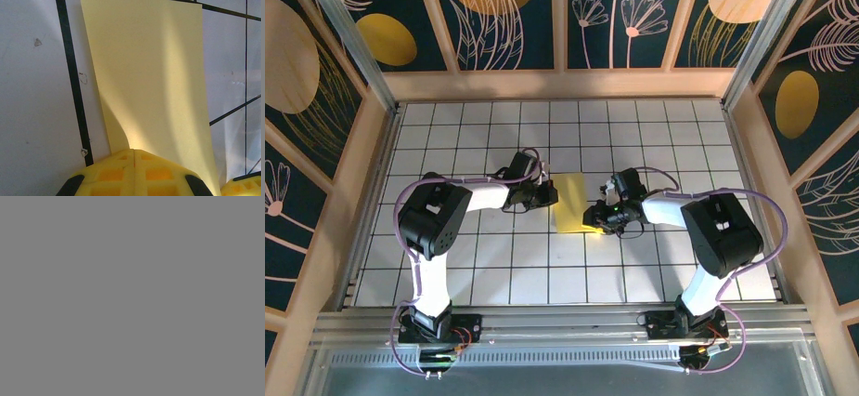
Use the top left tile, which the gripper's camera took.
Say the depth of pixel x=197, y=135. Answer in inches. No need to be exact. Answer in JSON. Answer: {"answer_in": 5}
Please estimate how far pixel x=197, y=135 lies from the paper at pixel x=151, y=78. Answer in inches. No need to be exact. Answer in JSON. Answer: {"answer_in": 3}
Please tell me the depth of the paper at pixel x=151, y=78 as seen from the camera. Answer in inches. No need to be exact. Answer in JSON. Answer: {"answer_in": 4}
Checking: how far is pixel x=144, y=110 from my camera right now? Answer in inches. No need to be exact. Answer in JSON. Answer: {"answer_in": 4}
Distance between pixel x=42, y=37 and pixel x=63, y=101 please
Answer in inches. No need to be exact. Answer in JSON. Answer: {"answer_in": 1}
